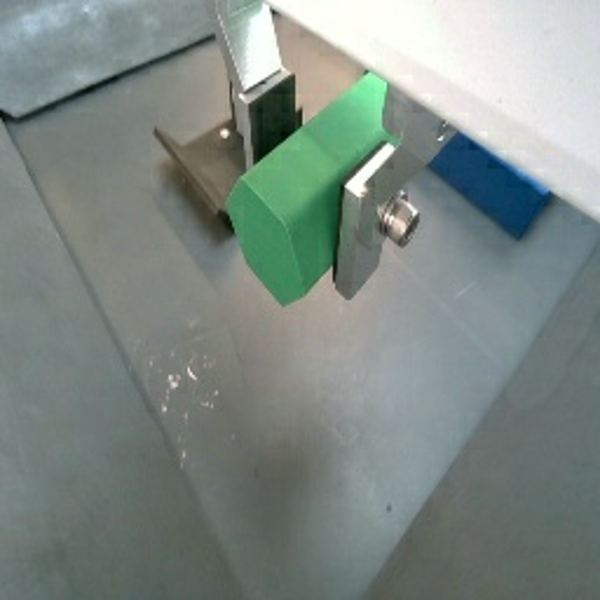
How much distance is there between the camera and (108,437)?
0.782ft

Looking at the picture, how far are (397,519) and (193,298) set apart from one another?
0.710ft

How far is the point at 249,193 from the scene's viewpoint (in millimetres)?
117

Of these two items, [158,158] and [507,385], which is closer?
[507,385]

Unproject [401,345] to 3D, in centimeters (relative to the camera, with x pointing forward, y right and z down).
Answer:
(32.1, 9.5, 3.0)

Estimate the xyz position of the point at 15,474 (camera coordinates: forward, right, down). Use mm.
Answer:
(189, -145, 68)

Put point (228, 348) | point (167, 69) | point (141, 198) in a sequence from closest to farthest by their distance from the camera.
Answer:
point (228, 348) < point (141, 198) < point (167, 69)

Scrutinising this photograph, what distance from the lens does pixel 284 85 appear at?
0.13 metres

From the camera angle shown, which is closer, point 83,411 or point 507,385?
point 83,411

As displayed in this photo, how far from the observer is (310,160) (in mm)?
121

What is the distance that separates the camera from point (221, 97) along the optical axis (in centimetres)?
47.9

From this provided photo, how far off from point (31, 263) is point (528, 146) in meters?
0.35

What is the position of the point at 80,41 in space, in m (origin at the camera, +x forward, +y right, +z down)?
(0.462, -0.271, -0.248)

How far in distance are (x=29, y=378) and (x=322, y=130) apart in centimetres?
22.1

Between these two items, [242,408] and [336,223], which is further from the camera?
[242,408]

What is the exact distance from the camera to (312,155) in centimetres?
12.2

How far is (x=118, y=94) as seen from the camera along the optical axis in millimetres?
473

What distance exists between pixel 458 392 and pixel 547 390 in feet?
0.20

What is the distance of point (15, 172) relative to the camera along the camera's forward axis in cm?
37.7

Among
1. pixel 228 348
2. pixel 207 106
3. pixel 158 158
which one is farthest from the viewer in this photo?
pixel 207 106

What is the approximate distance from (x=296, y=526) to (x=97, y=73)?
478 millimetres

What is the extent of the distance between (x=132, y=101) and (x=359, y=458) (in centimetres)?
42.7

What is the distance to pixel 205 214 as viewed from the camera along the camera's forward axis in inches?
15.09
